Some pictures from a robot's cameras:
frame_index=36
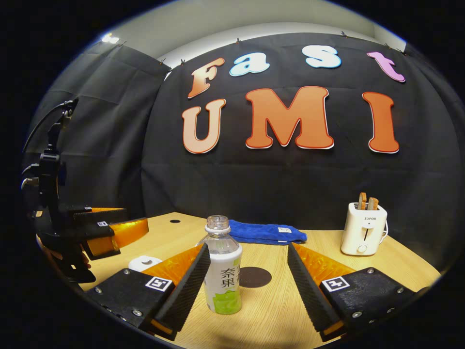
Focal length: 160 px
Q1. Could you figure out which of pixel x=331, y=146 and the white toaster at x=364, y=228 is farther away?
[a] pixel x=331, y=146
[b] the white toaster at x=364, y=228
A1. a

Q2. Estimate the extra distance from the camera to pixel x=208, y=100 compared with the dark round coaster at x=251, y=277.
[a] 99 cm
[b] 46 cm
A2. b

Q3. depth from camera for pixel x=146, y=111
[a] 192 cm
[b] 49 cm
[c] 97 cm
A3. c

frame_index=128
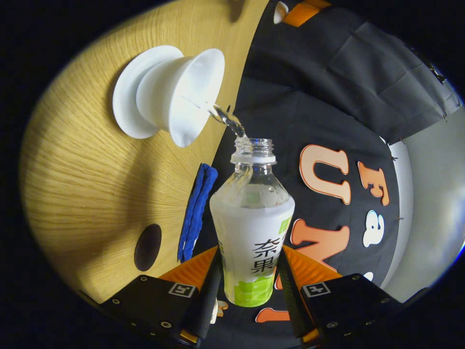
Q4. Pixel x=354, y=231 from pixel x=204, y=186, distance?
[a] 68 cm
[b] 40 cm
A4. a

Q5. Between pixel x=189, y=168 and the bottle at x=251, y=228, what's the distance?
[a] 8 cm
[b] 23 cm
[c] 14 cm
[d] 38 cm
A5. b

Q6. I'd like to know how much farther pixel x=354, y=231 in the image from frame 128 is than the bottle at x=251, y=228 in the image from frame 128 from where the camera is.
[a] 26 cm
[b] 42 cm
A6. b

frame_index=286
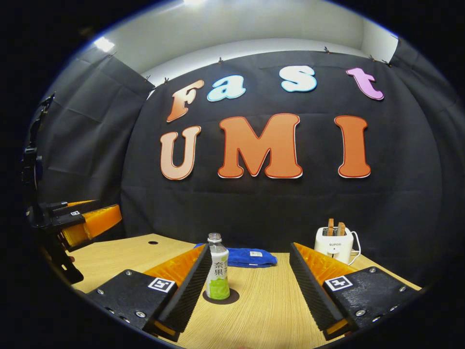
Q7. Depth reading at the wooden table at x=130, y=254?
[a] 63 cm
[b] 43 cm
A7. b

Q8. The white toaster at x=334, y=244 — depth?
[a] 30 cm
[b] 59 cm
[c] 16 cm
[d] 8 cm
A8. a

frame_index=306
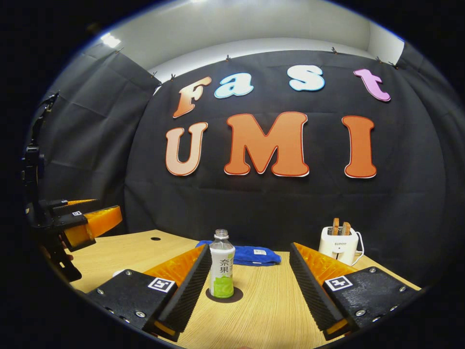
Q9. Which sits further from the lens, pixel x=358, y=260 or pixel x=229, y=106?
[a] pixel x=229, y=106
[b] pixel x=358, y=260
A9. a

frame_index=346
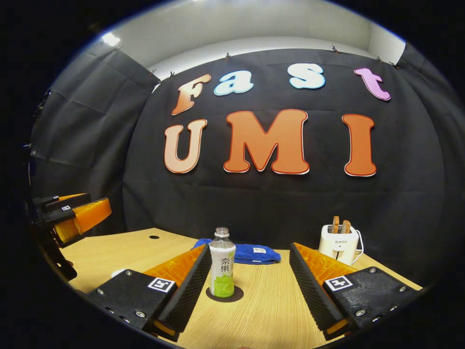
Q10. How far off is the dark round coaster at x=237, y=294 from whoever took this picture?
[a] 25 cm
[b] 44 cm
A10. a

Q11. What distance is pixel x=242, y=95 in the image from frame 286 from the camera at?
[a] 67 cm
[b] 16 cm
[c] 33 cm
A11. a

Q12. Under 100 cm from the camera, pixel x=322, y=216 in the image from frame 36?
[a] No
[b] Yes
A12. b

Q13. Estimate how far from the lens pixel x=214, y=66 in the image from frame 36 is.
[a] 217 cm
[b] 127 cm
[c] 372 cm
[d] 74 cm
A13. d

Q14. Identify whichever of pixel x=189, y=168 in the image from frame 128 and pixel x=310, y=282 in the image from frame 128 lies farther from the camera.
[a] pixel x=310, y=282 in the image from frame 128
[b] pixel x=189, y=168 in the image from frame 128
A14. b

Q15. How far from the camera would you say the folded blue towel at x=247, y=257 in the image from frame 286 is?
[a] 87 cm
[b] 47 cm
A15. b

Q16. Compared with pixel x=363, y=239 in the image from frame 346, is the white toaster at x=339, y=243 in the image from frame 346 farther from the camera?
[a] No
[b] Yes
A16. a

